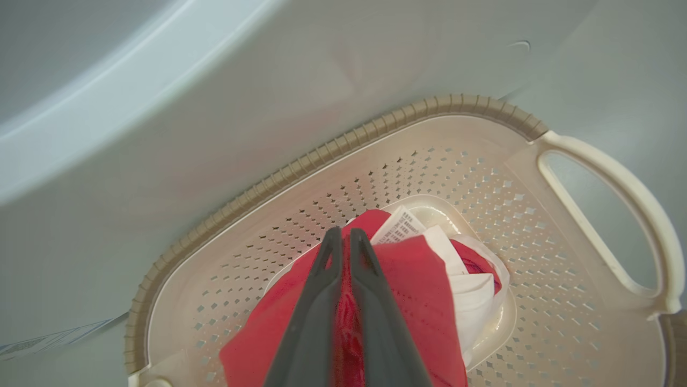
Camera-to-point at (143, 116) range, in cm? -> The camera is 11.3 cm from the point at (143, 116).
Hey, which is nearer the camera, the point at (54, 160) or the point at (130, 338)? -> Pretty sure it's the point at (54, 160).
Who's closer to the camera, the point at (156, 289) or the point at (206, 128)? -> The point at (206, 128) sits closer.
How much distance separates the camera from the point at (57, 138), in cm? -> That's 10.1 cm.
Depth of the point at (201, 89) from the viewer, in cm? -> Roughly 11.5 cm from the viewpoint.
